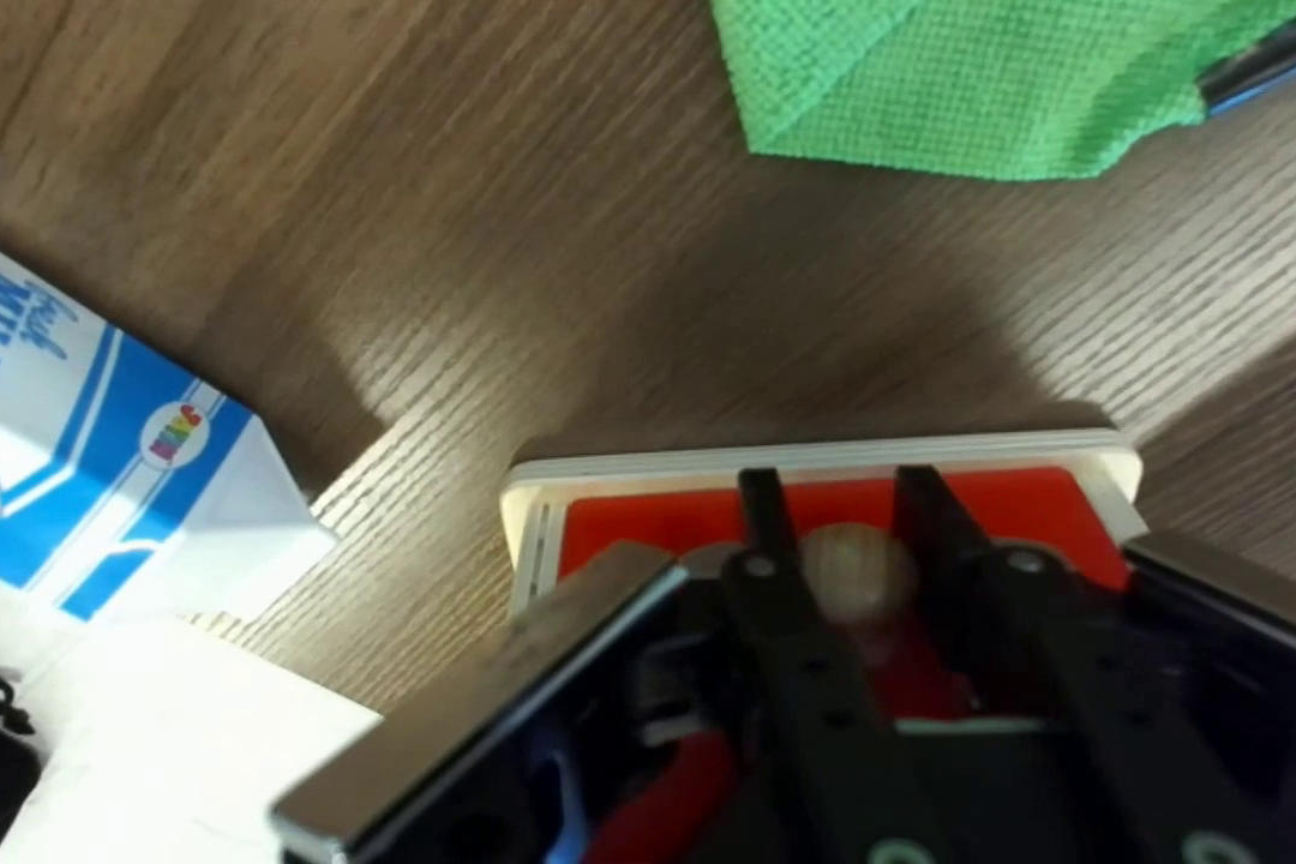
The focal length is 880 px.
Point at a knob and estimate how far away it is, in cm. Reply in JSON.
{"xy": [856, 575], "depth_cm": 15.2}
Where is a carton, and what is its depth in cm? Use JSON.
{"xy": [115, 445], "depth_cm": 17.0}
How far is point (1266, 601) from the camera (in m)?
0.11
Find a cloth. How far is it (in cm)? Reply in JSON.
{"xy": [967, 108], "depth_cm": 16.2}
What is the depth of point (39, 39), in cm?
16.1
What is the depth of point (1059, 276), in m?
0.19
